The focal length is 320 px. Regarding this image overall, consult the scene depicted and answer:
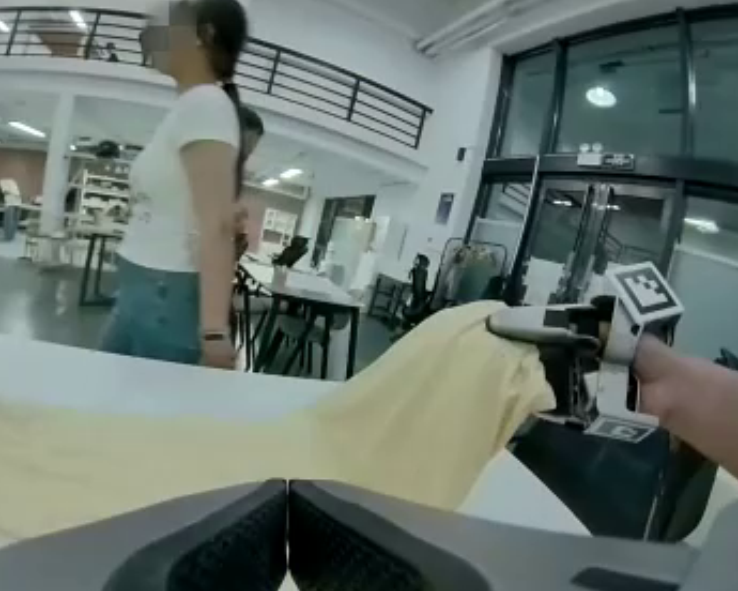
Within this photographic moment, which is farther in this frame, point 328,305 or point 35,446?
point 328,305

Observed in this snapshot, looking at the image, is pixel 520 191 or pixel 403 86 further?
pixel 403 86

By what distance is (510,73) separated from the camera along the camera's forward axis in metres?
4.538

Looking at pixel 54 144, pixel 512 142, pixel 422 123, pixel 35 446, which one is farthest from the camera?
pixel 422 123

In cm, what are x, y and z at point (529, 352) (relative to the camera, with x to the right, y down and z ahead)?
(16.3, 5.4, 32.2)

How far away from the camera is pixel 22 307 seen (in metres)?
1.784

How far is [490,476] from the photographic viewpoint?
21.82 inches

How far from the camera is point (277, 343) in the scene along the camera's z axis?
7.830ft

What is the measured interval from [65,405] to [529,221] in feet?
14.736

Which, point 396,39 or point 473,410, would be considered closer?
point 473,410

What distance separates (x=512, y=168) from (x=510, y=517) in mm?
4650

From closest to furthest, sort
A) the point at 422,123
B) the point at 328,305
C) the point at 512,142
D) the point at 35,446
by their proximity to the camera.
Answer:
the point at 35,446, the point at 328,305, the point at 512,142, the point at 422,123

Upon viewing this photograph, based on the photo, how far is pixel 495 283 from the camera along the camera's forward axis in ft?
12.532

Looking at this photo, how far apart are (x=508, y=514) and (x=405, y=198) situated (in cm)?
574.1

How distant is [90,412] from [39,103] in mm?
5935

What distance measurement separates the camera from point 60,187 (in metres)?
2.910

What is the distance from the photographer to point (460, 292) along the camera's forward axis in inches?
173.15

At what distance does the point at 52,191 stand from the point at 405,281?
5320 mm

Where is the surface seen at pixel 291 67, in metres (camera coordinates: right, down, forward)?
(-0.979, -3.449, 4.269)

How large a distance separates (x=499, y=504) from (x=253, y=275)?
1.781 meters

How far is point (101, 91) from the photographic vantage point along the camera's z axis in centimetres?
296.2

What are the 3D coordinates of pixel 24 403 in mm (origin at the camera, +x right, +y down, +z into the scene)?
(-487, 154, 283)

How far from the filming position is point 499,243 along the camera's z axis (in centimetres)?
433.3
